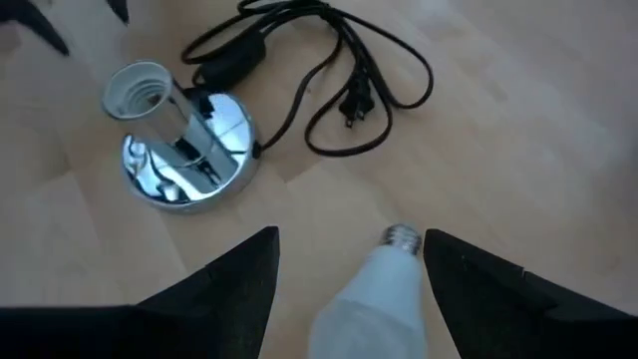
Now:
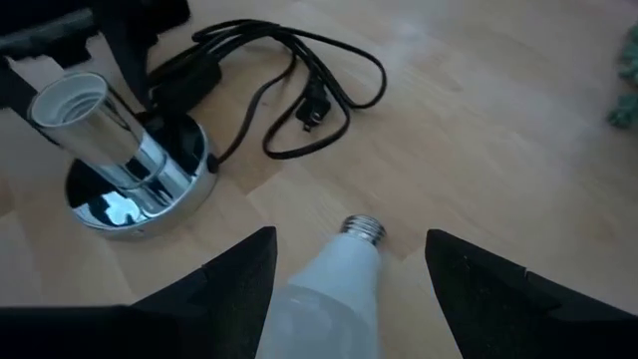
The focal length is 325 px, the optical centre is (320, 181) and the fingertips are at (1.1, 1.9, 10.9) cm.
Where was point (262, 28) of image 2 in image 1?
[313, 6]
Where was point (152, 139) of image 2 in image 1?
[200, 120]
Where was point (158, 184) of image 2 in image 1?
[207, 166]
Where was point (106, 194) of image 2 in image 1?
[158, 169]
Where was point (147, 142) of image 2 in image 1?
[195, 122]
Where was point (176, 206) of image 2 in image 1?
[224, 189]
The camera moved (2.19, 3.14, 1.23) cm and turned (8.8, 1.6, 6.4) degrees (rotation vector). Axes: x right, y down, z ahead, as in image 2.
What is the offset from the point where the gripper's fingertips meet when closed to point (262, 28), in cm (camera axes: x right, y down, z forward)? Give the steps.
Same point in image 1: (313, 6)
Lens distortion: small
With the camera's turn undone = (313, 6) rotated by (-8.8, -1.6, -6.4) degrees = (289, 68)
Disparity in y = 68 − 28 = 40 px
Pixels from centre = 68 − 181 = -113 px
Depth = (focal length × move down − pixels from centre × move ahead) / disparity = (325 × 3.14 − (-113) × 1.23) / 40 = (1020.5 − (-138.99)) / 40 = 1159.49 / 40 = 29.0 cm
Right of the camera ≈ -5.3 cm
Down from the camera ≈ -13.8 cm
From the fingertips = (right, down, depth) − fingertips = (-5.3, -13.8, 29.0) − (1.1, 1.9, 10.9) = (-6.4, -15.7, 18.1) cm
Between the fingers? no
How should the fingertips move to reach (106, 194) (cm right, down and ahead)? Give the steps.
Same point in image 1: (158, 169)
Lens distortion: small
With the camera's turn undone = (158, 169) rotated by (-8.8, -1.6, -6.4) degrees = (147, 238)
Disparity in y = 238 − 194 = 44 px
Pixels from centre = 238 − 181 = 57 px
Depth = (focal length × move down − pixels from centre × move ahead) / disparity = (325 × 3.14 − 57 × 1.23) / 44 = (1020.5 − 70.11) / 44 = 950.39 / 44 = 21.6 cm
Right of the camera ≈ -14.5 cm
Down from the camera ≈ 0.9 cm
From the fingertips = (right, down, depth) − fingertips = (-14.5, 0.9, 21.6) − (1.1, 1.9, 10.9) = (-15.6, -1.0, 10.7) cm
Between the fingers? no
